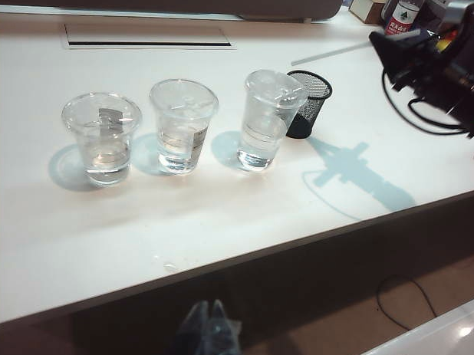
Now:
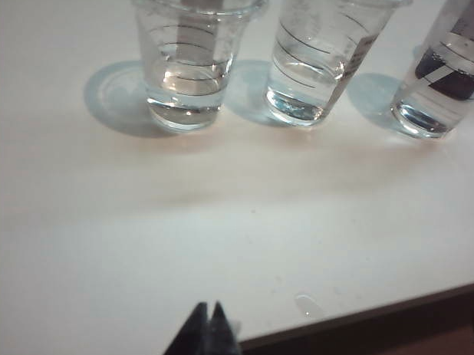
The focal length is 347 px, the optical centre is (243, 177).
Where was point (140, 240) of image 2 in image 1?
[85, 246]
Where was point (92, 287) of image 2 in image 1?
[63, 269]
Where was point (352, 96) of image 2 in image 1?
[214, 149]
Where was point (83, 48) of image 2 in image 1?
[44, 139]
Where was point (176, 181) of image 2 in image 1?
[104, 214]
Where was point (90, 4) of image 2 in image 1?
[44, 106]
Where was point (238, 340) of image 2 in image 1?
[134, 284]
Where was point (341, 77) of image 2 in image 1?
[192, 149]
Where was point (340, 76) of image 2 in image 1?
[192, 148]
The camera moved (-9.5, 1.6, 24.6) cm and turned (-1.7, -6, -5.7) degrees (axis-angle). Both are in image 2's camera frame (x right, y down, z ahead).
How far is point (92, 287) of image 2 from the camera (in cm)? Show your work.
Match in image 1: (63, 269)
Lens distortion: small
Corrected for the turn = (63, 269) rotated by (1.7, 6, 5.7) degrees = (101, 238)
Disparity in y = 238 - 287 = -49 px
Pixels from centre = 238 - 177 = 61 px
Depth = (focal length × move down - pixels from centre × move ahead) / disparity = (347 × 1.6 - 61 × 24.6) / (-49) = (555.2 - 1500.6) / (-49) = -945.4 / (-49) = 19.3 cm
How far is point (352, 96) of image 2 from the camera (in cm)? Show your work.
Match in image 1: (214, 149)
Lens distortion: small
Corrected for the turn = (214, 149) rotated by (1.7, 6, 5.7) degrees = (254, 138)
Disparity in x = 254 - 352 = -98 px
Pixels from centre = 254 - 243 = 11 px
Depth = (focal length × move right - pixels from centre × move ahead) / disparity = (347 × (-9.5) - 11 × 24.6) / (-98) = (-3296.5 - 270.6) / (-98) = -3567.1 / (-98) = 36.4 cm
